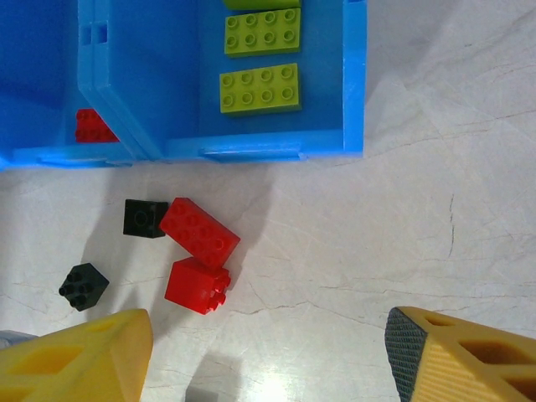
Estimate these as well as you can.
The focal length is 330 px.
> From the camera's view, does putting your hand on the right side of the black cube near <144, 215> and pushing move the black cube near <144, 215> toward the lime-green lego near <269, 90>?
no
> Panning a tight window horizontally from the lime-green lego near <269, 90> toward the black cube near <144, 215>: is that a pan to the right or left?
left
